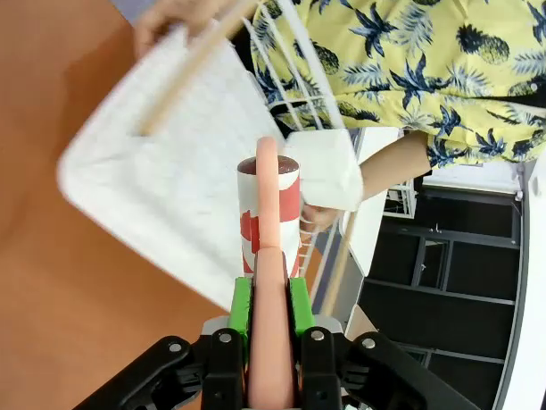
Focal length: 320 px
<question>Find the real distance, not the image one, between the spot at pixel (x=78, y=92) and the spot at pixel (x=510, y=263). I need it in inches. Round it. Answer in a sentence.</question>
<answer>The spot at pixel (x=78, y=92) and the spot at pixel (x=510, y=263) sit about 209 inches from each other.</answer>
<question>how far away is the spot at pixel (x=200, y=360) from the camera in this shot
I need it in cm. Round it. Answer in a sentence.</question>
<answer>Along the camera's viewing axis, the spot at pixel (x=200, y=360) is 10 centimeters out.</answer>
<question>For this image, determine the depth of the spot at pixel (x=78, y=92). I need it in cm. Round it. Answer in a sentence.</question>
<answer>Measured from the camera, the spot at pixel (x=78, y=92) is 34 centimeters away.</answer>
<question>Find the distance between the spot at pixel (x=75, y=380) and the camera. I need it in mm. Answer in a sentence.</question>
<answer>From the lens, the spot at pixel (x=75, y=380) is about 352 millimeters away.</answer>
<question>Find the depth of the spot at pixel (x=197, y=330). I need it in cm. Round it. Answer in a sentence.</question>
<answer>Along the camera's viewing axis, the spot at pixel (x=197, y=330) is 58 centimeters out.</answer>
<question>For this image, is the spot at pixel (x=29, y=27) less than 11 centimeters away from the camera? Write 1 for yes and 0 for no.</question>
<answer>0</answer>
